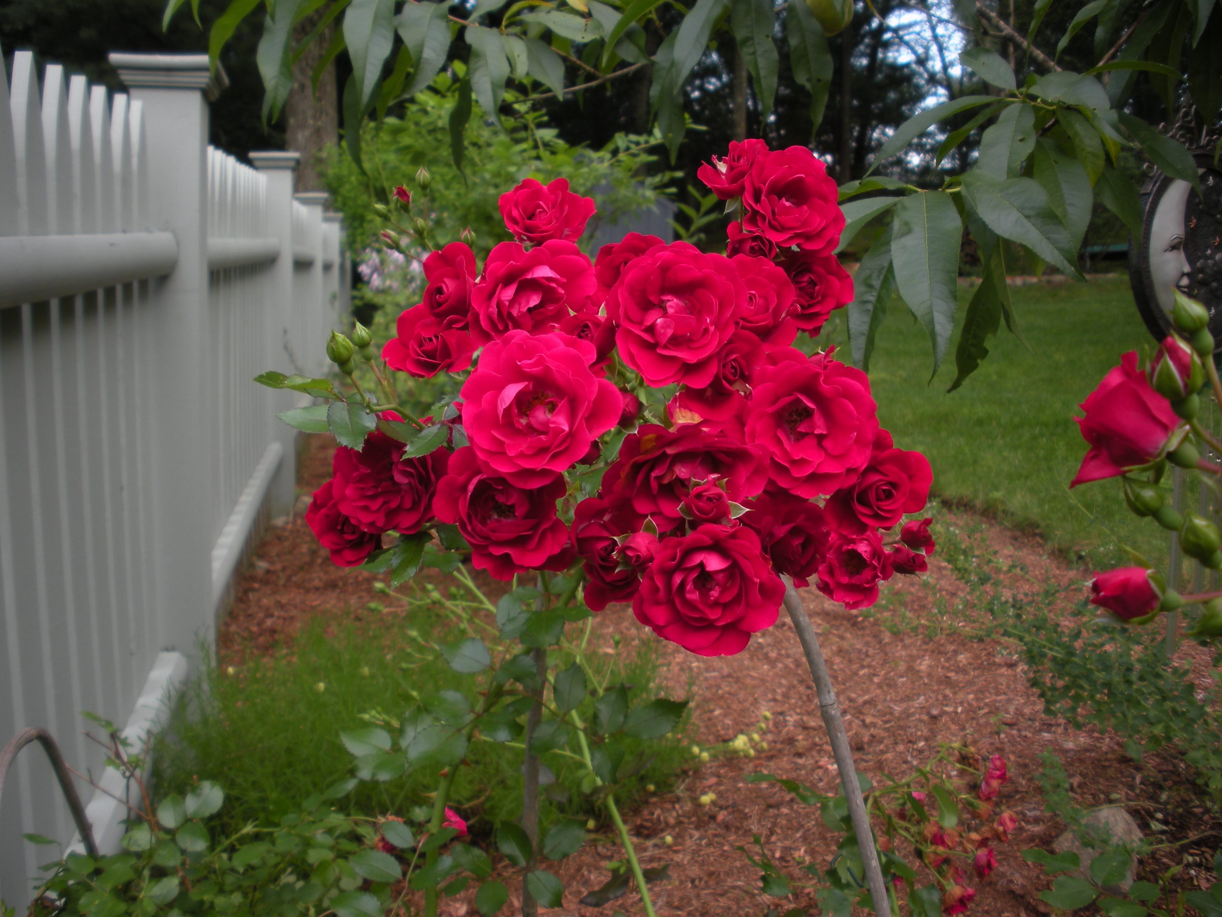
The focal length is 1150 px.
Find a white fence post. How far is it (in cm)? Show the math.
Pixel: (179, 337)
Opposite edges: (169, 59), (184, 651)
Span in the image = sqrt((184 - 169)**2 + (651 - 59)**2) = 592 px
Actual span ~ 95.0 cm
Depth = focal length * actual span / span in the image = 1150 * 95.0 / 592 = 184.5 cm
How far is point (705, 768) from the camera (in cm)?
175.9
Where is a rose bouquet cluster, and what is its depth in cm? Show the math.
Pixel: (639, 415)
Opposite edges: (341, 405), (928, 463)
Span in the image = sqrt((928 - 341)**2 + (463 - 405)**2) = 590 px
Actual span ~ 47.3 cm
Depth = focal length * actual span / span in the image = 1150 * 47.3 / 590 = 92.2 cm
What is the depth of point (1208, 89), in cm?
124.7
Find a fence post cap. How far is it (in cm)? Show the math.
Pixel: (170, 71)
Opposite edges: (110, 62), (227, 79)
Span in the image = sqrt((227 - 110)**2 + (79 - 62)**2) = 118 px
Actual span ~ 18.3 cm
Depth = focal length * actual span / span in the image = 1150 * 18.3 / 118 = 178.3 cm
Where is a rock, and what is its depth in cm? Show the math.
Pixel: (1116, 833)
Opposite edges: (1078, 869), (1135, 822)
Span in the image = sqrt((1135 - 1078)**2 + (869 - 822)**2) = 74 px
Actual span ~ 9.5 cm
Depth = focal length * actual span / span in the image = 1150 * 9.5 / 74 = 147.6 cm
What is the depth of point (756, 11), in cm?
120.0
